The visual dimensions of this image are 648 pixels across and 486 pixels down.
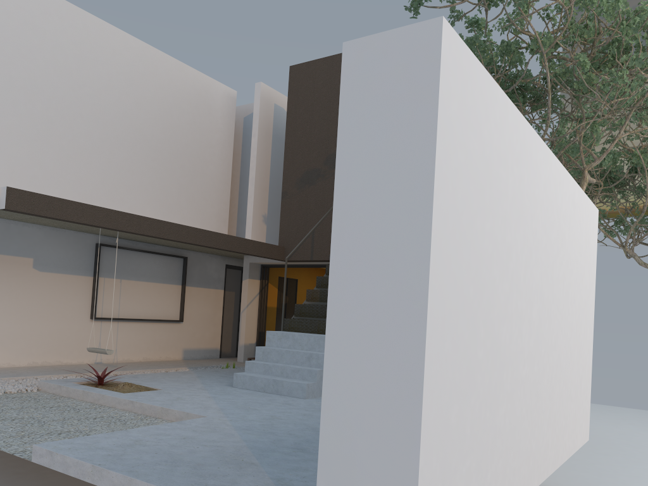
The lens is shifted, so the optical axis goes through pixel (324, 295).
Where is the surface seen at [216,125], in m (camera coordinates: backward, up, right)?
(-11.69, 3.56, -2.24)

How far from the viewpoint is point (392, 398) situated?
2.31 metres

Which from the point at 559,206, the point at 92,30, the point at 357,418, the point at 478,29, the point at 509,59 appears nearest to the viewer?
the point at 357,418

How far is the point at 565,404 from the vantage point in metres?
4.63

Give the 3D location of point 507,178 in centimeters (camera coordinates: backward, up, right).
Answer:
(-310, 65, 102)

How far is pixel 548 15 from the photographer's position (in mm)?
6985

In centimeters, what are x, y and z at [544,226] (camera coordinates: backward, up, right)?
(-384, 48, 152)

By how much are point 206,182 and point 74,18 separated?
3.66 meters

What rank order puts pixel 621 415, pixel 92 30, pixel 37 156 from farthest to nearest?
pixel 621 415 > pixel 92 30 > pixel 37 156

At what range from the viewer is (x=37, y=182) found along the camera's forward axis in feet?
28.2

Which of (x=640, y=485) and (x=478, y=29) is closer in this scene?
(x=640, y=485)

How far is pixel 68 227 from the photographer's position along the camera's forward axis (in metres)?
8.74

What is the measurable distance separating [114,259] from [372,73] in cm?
824

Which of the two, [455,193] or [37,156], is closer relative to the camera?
[455,193]

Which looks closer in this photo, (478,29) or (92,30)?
(478,29)

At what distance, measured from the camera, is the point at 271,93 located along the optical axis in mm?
11842

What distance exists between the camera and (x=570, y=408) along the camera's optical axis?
15.8 ft

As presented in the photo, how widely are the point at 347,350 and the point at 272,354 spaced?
197 inches

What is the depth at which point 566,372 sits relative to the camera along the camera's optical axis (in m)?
4.63

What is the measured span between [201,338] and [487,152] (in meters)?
9.46

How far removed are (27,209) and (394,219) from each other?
5.66 meters

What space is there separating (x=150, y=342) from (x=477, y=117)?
8904 millimetres

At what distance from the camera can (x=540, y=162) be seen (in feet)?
12.1
